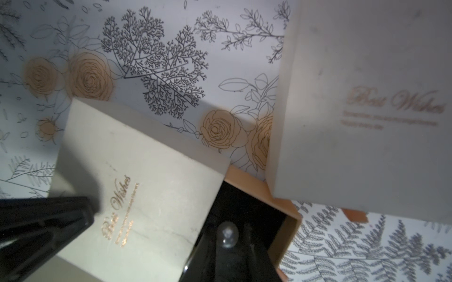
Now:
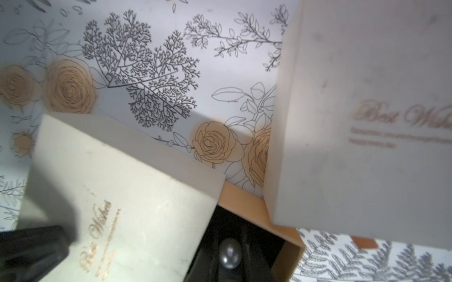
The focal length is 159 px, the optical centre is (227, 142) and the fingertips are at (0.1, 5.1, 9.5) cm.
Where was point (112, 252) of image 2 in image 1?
[130, 221]
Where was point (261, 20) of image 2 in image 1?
[265, 16]
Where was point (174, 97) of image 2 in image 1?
[184, 87]
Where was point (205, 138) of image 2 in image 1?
[212, 125]
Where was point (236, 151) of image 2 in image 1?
[240, 137]
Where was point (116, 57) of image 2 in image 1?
[132, 50]
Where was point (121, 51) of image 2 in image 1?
[136, 45]
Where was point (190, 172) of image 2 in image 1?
[199, 153]
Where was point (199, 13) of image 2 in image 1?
[208, 10]
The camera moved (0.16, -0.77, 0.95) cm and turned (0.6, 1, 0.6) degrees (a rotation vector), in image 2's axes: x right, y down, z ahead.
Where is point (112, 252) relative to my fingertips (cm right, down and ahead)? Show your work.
In image 1: (130, 221)
Lens distortion: small, but non-square pixels can throw off triangulation
Depth by eye ~ 8.1 cm
Right of the camera ~ -6.0 cm
Down from the camera ~ 5.3 cm
Offset = (right, down, depth) - fingertips = (-6.0, 5.3, 8.1) - (0.1, 5.1, 9.5) = (-6.1, 0.2, -1.4) cm
Is that point where the fingertips would close? no
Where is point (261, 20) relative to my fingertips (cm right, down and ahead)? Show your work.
In image 1: (265, 16)
Lens distortion: small
Without the rotation = (265, 16) rotated by (-0.6, -1, -0.6) degrees = (260, 19)
Parallax in x = 260 - 261 = -1 px, too small to triangulate
Depth by eye ~ 9.5 cm
Right of the camera ~ 2.0 cm
Down from the camera ~ -6.8 cm
Offset = (right, down, depth) - fingertips = (2.0, -6.8, 9.5) - (0.1, 5.1, 9.5) = (1.9, -11.9, 0.0) cm
Is that point where the fingertips would close? no
